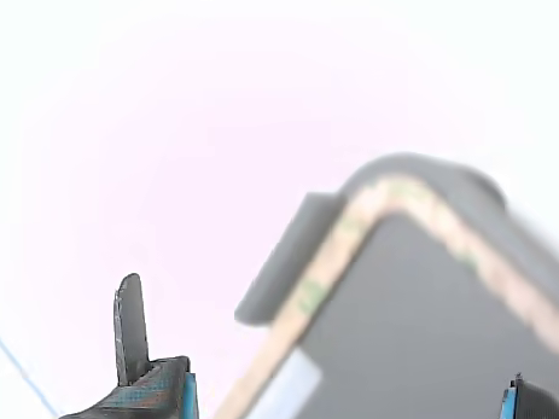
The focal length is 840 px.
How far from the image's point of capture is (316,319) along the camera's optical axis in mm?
312

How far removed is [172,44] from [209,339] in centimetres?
14.7

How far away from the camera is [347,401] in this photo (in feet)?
1.007

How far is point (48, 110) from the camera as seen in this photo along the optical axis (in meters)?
0.453

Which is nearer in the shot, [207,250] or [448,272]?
[448,272]

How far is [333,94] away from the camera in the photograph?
0.362 meters

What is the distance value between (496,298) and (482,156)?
0.246ft

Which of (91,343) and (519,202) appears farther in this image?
(91,343)

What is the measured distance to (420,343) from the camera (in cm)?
29.2

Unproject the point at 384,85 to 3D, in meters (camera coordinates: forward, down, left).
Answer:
(0.350, -0.053, -0.045)

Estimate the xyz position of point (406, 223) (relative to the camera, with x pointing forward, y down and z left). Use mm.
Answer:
(293, 5, -45)

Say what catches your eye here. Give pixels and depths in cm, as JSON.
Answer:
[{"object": "holder", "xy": [285, 265], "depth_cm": 30.7}]

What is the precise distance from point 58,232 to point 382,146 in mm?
196

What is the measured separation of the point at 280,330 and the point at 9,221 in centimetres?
22.3

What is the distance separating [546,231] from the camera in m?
0.317

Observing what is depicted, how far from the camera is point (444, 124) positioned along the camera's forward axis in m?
0.337

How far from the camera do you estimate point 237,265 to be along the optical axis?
387mm
